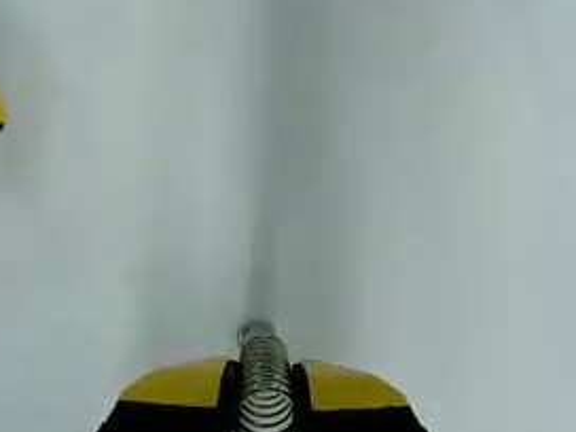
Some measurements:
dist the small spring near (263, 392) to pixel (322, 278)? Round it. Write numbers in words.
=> ten centimetres
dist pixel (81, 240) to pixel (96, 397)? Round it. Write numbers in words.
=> eight centimetres
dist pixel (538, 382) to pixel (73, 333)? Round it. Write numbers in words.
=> twenty-four centimetres
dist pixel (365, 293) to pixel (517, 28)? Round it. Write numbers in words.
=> twenty centimetres
